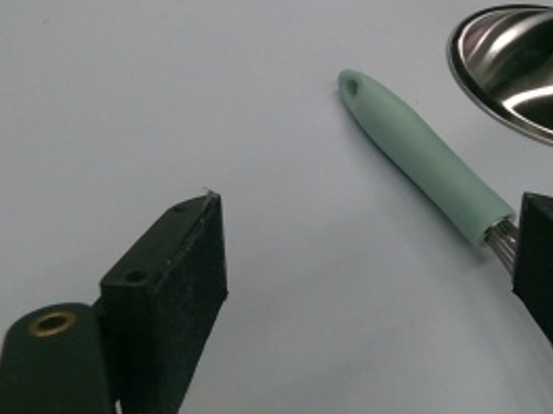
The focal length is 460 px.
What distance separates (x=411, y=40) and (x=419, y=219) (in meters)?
0.14

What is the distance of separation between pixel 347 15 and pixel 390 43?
0.130 ft

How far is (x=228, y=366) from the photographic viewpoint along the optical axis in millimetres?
176

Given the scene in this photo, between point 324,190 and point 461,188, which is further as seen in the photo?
point 324,190

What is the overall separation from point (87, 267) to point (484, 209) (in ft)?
0.55

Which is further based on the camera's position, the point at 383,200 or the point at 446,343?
the point at 383,200

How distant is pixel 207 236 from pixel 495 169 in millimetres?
190

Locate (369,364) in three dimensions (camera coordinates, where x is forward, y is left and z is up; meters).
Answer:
(0.173, -0.036, -0.060)

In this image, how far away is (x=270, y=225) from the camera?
0.21 meters

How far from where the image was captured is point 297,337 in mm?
181

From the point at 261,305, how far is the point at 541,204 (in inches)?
4.89

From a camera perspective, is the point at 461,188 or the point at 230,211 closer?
the point at 461,188

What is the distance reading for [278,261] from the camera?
0.20 metres

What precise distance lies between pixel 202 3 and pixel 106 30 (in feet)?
0.22

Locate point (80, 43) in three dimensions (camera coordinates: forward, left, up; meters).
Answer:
(0.294, 0.120, 0.102)

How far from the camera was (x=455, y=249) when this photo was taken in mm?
201

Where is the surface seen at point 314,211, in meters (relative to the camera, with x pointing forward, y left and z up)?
(0.216, -0.018, -0.002)

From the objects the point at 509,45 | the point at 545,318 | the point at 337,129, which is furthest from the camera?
the point at 509,45

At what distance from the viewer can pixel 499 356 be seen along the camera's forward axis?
17.2 centimetres

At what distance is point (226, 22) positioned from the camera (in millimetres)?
307

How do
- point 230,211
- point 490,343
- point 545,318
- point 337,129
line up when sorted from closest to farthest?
point 545,318 < point 490,343 < point 230,211 < point 337,129

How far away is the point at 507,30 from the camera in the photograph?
0.29 meters

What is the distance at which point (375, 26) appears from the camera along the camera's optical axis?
303mm
